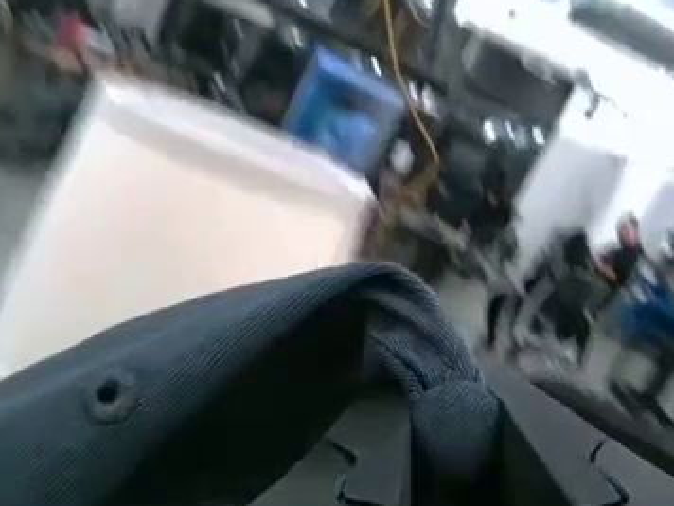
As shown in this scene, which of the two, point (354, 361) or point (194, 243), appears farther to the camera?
point (194, 243)

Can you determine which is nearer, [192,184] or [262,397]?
[262,397]

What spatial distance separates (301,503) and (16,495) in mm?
54

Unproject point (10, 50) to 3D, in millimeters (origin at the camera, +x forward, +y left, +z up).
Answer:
(4005, 2022, 1258)

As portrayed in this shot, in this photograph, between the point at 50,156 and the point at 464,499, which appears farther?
the point at 50,156

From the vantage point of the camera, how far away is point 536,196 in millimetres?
4521

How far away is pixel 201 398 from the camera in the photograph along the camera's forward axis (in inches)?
3.92

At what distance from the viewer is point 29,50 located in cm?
408.2

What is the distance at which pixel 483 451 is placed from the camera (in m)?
0.090

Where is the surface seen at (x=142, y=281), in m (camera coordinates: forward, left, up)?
(0.383, 0.117, -0.018)

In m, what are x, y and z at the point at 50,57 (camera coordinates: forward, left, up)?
(4.213, 1.874, 1.279)

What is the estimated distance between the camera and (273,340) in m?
0.102

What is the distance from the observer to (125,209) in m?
0.378

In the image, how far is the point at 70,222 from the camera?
39.5 cm

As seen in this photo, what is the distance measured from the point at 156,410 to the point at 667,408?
522.1 cm

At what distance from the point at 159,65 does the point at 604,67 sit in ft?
10.653

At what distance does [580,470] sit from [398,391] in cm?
3.1

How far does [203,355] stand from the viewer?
0.332 feet

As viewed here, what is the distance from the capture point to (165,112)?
15.33 inches

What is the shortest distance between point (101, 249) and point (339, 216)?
0.487 feet

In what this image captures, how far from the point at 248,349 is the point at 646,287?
509.1 cm

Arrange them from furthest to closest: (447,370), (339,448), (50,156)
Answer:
(50,156)
(447,370)
(339,448)

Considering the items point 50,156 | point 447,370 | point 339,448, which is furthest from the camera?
point 50,156
